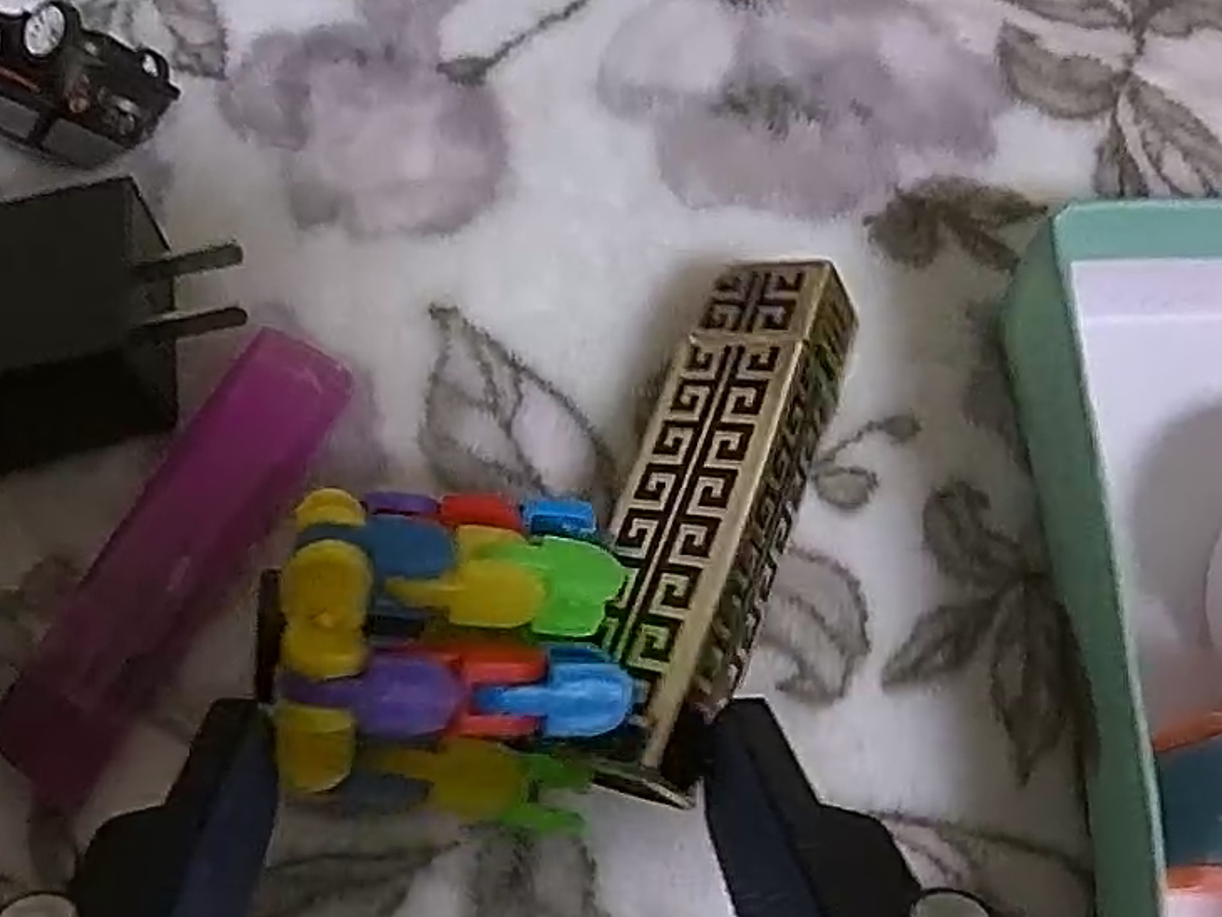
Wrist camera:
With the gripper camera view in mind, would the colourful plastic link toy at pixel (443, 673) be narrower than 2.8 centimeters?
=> no
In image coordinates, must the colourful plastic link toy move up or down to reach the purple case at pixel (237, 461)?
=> up
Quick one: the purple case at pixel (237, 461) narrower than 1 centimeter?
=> no
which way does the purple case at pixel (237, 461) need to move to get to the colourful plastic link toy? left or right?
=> right
